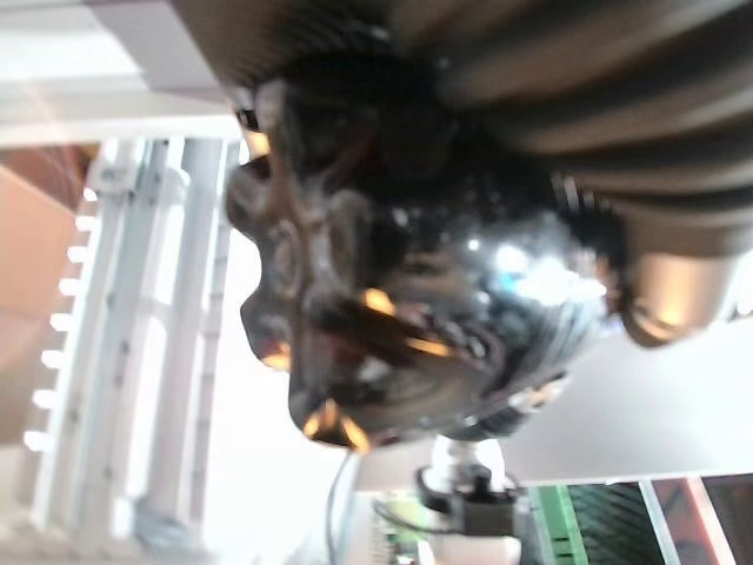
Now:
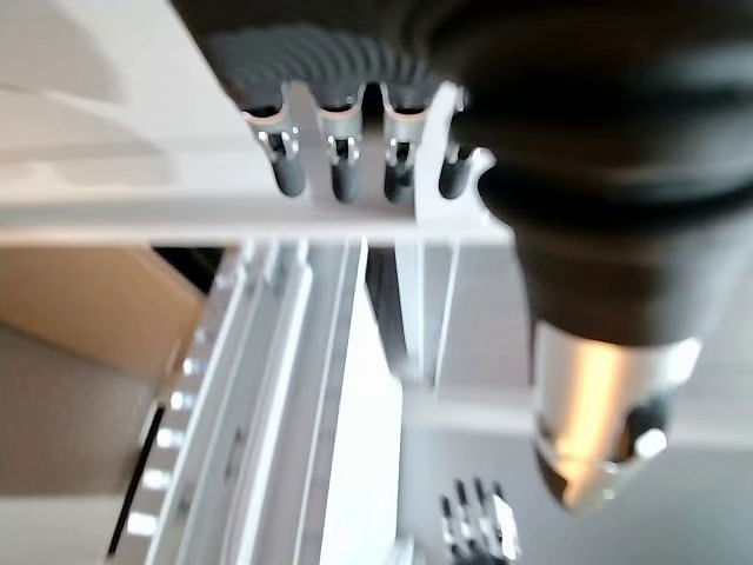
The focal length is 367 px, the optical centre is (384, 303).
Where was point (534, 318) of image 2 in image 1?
on the gripper
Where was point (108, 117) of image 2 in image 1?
out of view
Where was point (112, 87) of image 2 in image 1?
out of view
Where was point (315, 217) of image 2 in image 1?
[149, 98]
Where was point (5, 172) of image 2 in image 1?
out of view
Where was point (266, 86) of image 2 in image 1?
on the gripper
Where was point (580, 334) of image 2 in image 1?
on the gripper
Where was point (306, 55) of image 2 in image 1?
on the gripper
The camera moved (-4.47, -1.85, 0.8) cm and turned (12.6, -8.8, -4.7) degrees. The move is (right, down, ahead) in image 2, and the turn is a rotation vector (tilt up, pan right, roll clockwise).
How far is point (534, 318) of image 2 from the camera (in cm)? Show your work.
Same point in image 1: it moves with the camera, so can't triangulate
Depth ≈ 9.1 cm
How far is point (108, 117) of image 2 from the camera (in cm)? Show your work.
Same point in image 1: out of view, so can't triangulate
Depth ≈ 20.8 cm
